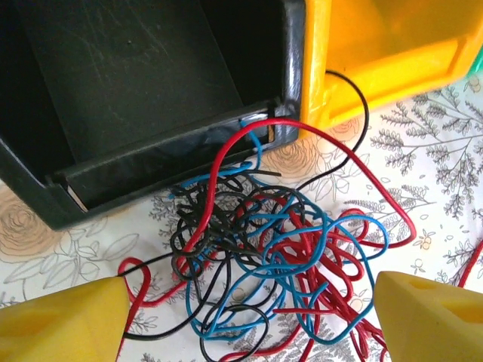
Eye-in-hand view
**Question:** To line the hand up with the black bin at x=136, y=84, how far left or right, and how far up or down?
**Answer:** 6.3 centimeters left, 4.9 centimeters up.

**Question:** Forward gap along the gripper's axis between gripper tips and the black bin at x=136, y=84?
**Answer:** 10.5 centimeters.

